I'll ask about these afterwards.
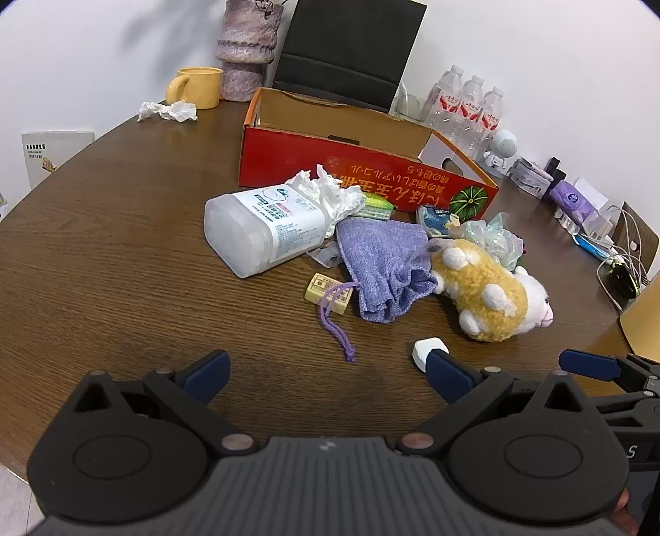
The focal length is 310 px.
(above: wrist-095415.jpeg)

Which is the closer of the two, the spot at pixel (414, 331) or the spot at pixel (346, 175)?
The spot at pixel (414, 331)
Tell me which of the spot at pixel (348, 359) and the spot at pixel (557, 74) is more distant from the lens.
The spot at pixel (557, 74)
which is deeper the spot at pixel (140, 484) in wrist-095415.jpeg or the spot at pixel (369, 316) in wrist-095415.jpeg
The spot at pixel (369, 316) in wrist-095415.jpeg
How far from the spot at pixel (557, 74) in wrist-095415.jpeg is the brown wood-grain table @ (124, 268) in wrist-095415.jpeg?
1048 mm
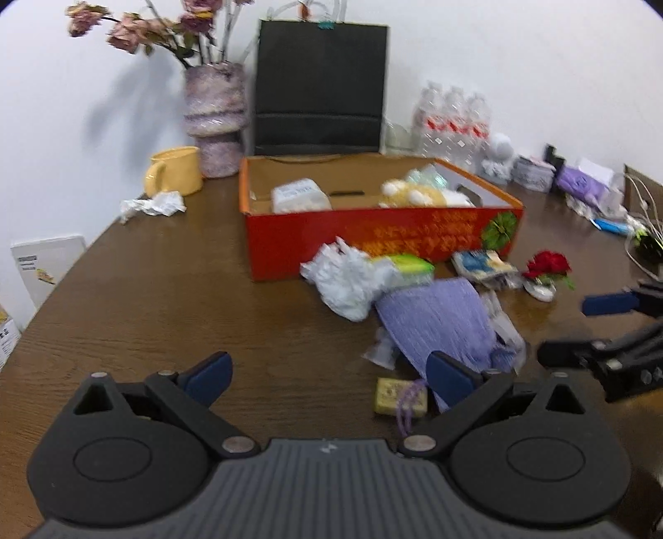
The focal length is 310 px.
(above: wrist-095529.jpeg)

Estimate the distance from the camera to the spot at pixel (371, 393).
198 mm
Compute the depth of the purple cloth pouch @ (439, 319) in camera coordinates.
219 mm
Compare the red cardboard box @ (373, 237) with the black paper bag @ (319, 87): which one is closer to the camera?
The red cardboard box
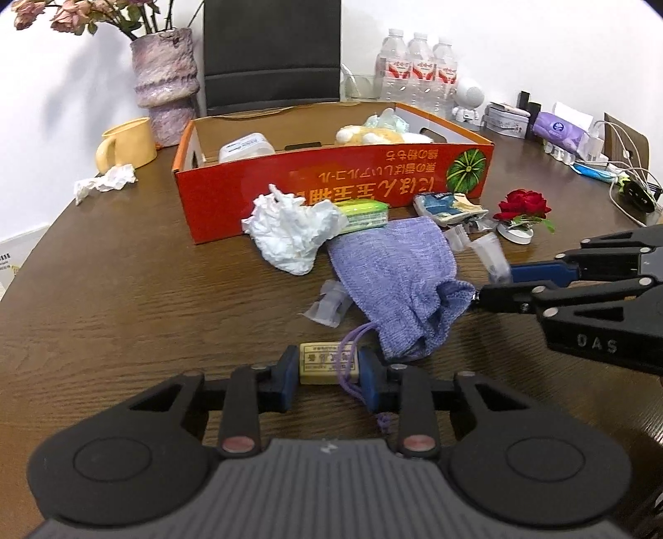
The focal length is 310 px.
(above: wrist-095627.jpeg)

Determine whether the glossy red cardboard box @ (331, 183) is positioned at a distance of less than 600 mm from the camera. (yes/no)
Yes
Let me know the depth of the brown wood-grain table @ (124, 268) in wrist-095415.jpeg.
204 mm
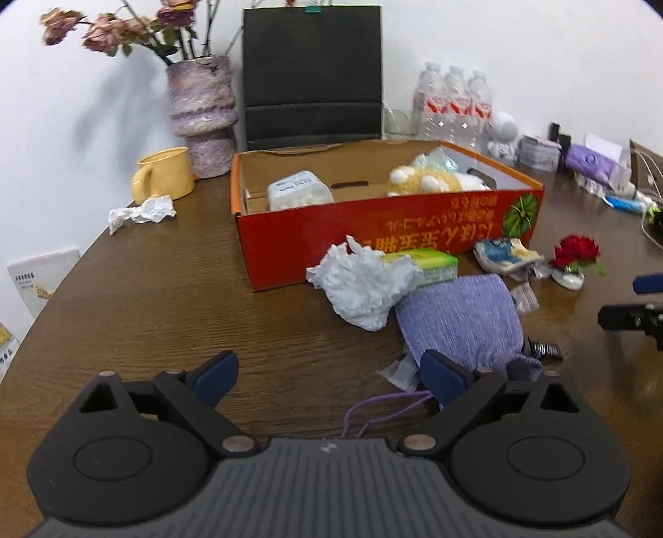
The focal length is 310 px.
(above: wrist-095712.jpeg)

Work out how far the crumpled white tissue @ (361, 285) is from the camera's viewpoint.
209 mm
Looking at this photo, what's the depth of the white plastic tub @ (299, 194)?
320 mm
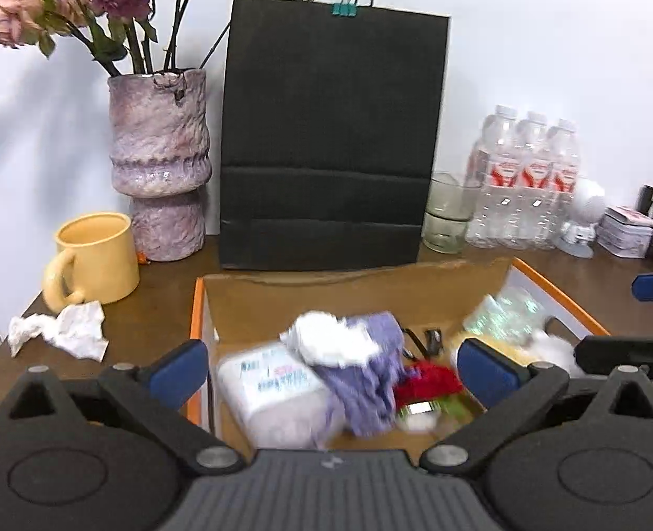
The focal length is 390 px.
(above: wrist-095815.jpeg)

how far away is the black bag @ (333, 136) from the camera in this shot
437 mm
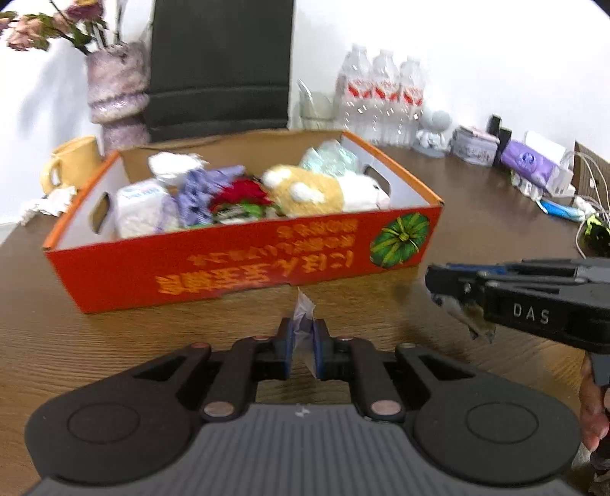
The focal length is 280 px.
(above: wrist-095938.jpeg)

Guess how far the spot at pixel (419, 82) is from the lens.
508 mm
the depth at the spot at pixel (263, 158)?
384 mm
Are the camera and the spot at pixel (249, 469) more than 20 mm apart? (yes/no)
Yes
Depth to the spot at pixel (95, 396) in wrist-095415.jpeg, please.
69 mm
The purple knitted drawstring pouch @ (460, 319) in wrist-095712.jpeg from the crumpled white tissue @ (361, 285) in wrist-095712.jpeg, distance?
71 mm
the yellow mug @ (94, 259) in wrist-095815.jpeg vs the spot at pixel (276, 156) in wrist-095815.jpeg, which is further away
The spot at pixel (276, 156) in wrist-095815.jpeg
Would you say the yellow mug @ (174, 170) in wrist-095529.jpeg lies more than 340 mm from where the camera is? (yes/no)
Yes
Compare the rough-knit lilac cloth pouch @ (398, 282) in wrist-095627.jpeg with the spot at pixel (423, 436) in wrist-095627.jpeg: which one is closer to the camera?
The spot at pixel (423, 436) in wrist-095627.jpeg
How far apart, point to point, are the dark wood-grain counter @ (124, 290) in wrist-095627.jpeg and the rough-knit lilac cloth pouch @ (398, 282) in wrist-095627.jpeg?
214 mm
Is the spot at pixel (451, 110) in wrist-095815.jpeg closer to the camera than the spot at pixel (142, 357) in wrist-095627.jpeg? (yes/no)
No
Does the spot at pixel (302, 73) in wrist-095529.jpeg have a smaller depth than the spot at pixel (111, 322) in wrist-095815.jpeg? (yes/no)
No
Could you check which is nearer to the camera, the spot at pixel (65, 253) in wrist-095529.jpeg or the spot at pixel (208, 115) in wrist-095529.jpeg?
The spot at pixel (208, 115) in wrist-095529.jpeg
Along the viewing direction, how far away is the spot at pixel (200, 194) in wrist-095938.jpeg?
260 mm
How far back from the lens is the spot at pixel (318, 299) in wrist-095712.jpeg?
248 mm
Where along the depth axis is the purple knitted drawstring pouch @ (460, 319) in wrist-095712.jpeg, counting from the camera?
190 mm
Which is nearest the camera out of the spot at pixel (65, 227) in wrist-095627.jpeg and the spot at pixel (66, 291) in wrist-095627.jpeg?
The spot at pixel (66, 291) in wrist-095627.jpeg
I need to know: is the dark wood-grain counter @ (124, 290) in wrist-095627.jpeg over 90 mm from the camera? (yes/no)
Yes
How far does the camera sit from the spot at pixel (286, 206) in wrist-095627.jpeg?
206 mm
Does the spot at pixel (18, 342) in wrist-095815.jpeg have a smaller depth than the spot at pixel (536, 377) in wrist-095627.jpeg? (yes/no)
No
